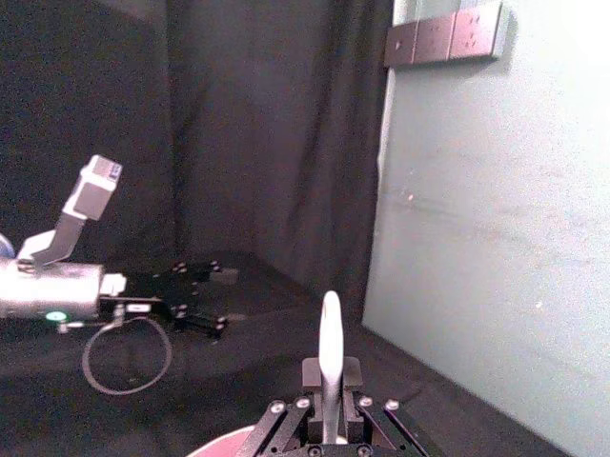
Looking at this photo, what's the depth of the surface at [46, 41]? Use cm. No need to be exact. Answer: around 66 cm
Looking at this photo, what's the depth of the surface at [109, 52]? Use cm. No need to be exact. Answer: around 71 cm
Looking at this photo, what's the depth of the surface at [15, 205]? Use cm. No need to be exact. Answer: around 72 cm
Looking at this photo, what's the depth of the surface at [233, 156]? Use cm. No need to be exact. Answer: around 89 cm
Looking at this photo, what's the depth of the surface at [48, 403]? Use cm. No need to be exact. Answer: around 41 cm
